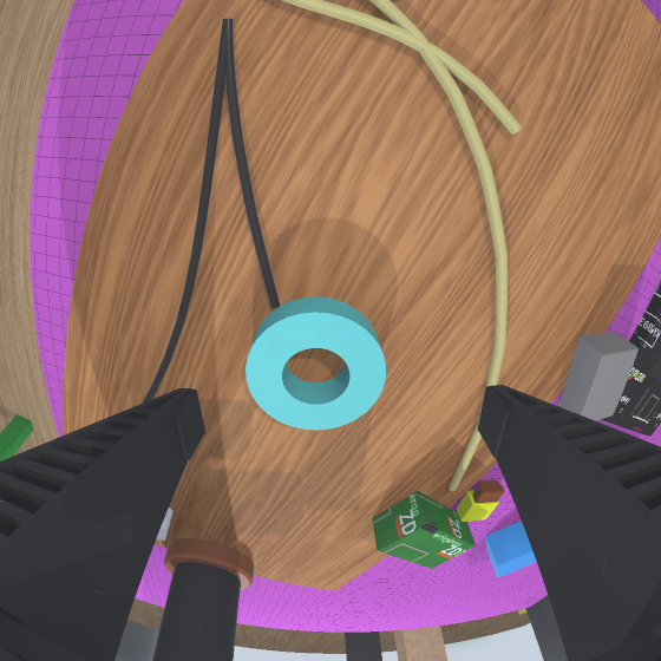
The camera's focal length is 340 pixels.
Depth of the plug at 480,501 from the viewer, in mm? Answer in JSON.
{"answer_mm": 225}
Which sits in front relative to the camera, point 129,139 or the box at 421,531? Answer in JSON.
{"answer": "point 129,139"}
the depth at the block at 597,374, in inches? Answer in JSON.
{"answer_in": 6.4}
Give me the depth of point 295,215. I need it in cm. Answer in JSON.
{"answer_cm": 14.6}
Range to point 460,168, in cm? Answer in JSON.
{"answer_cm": 13.8}
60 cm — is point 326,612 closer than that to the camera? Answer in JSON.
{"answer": true}
